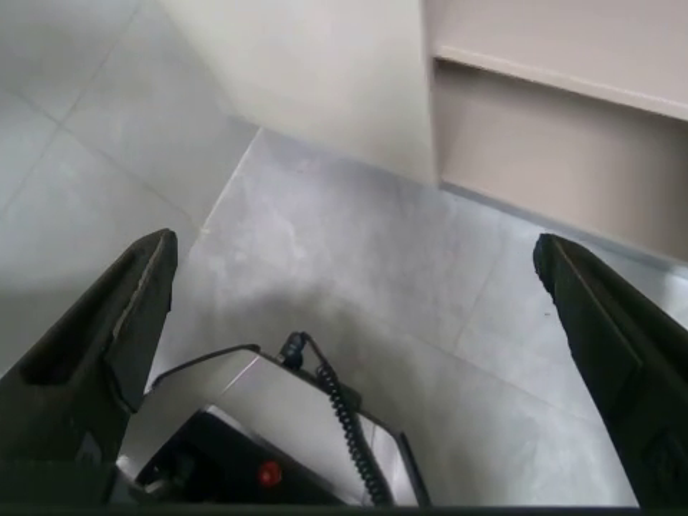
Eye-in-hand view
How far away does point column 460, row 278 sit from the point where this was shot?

Looks like 818 mm.

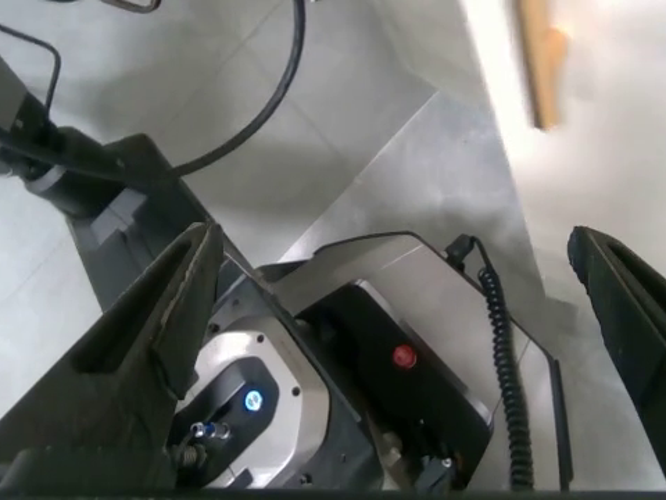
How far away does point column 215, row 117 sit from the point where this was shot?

Looks like 689 mm.

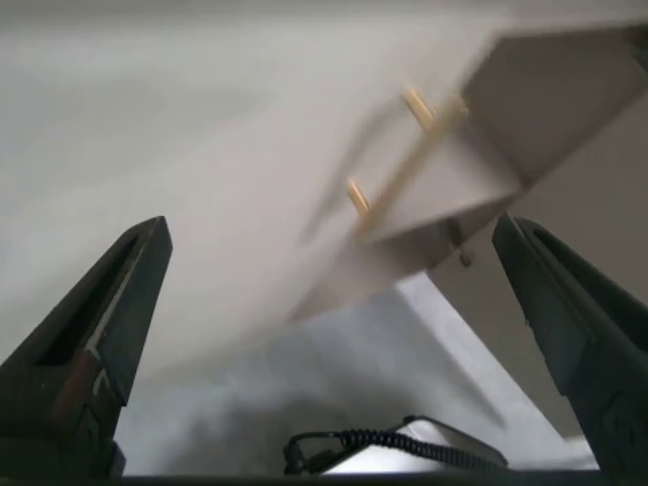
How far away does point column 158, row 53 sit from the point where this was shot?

Looks like 151 mm.

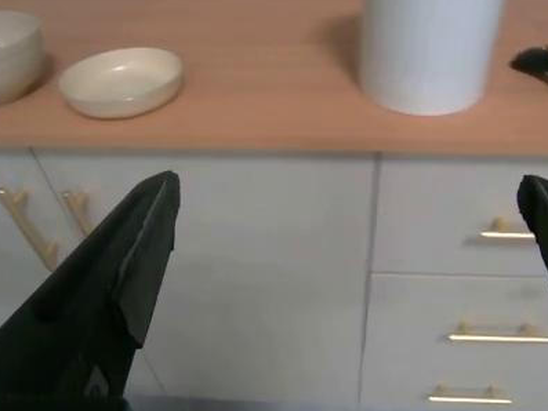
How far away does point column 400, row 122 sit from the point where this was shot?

Looks like 434 mm.

